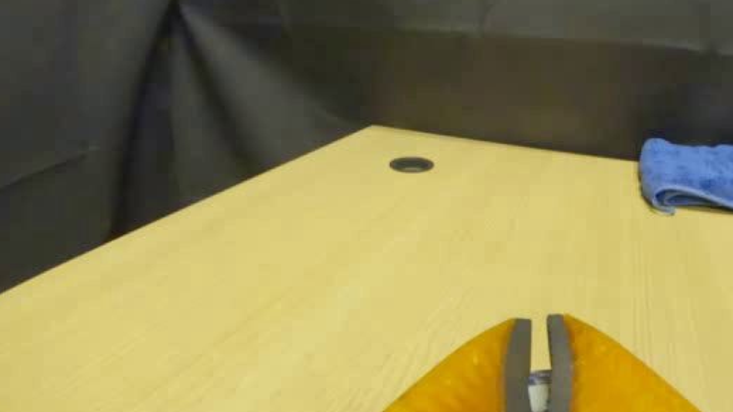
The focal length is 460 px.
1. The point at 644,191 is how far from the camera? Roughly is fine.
46 centimeters
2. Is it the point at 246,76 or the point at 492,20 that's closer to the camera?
The point at 492,20
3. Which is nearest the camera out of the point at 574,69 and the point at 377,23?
The point at 574,69
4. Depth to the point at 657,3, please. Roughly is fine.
44 centimeters
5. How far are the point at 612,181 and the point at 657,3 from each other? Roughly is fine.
29 centimeters
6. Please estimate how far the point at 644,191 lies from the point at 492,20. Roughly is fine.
35 centimeters
